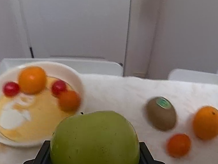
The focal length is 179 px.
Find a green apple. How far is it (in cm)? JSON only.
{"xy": [94, 154], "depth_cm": 8.5}
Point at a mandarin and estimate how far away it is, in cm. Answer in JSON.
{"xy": [31, 79], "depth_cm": 30.8}
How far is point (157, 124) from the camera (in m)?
0.273
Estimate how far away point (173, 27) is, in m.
0.774
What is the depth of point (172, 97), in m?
0.334
